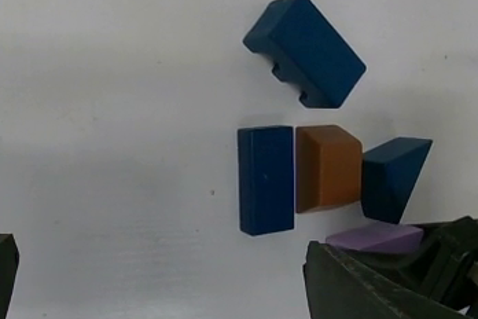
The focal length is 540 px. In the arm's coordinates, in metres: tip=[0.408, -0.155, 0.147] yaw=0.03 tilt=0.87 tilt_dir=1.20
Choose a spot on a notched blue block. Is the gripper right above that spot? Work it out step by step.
Notched blue block: at (304, 48)
Spot straight below the gripper: (56, 199)
Gap right in the picture ≈ 0.122 m
Gap up in the picture ≈ 0.077 m
Picture right, in the arm's axes = (cos(yaw), sin(yaw)) = (cos(0.03), sin(0.03)) = (1.000, 0.030)
Picture up, in the arm's axes = (-sin(yaw), cos(yaw)) = (-0.030, 1.000)
Move = gap right · picture right + gap up · picture up = 0.122 · (1.000, 0.030) + 0.077 · (-0.030, 1.000) = (0.120, 0.081) m
Target = tip + move = (0.408, -0.155) + (0.120, 0.081) = (0.528, -0.074) m
Length of the move = √(0.120² + 0.081²) = 0.145 m
Lined up (within 0.02 m)? 0.145 ≥ 0.02, so no
